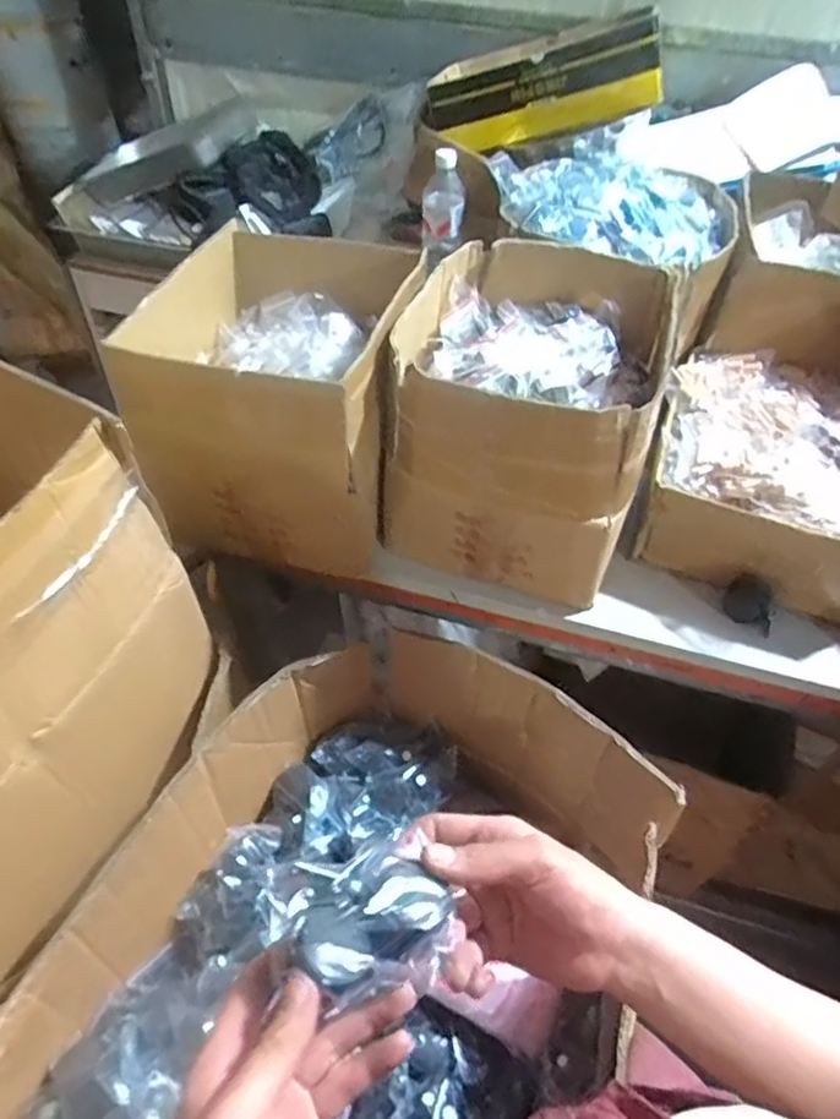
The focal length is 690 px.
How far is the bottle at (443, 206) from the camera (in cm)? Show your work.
Edge pixels: (442, 146), (441, 259)
Real span: about 19.1 cm
Span in pixels = sqrt((442 - 441)^2 + (259 - 146)^2) = 113 px
Distance from the camera = focal length * real span / span in pixels = 690 * 19.1 / 113 = 116.6 cm
